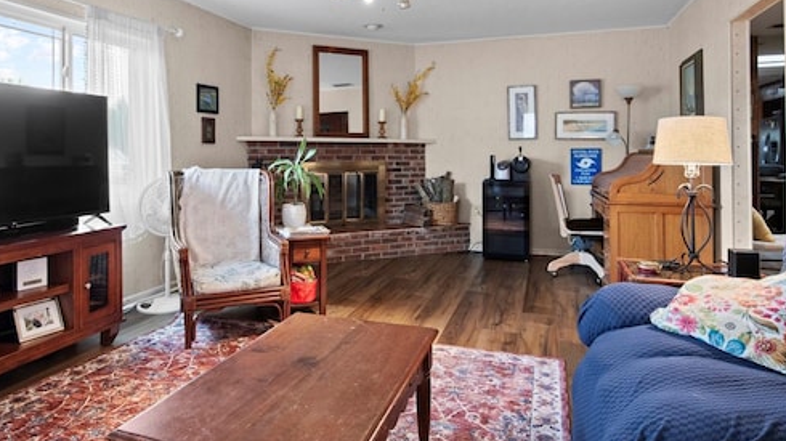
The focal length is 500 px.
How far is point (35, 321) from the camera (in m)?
2.55
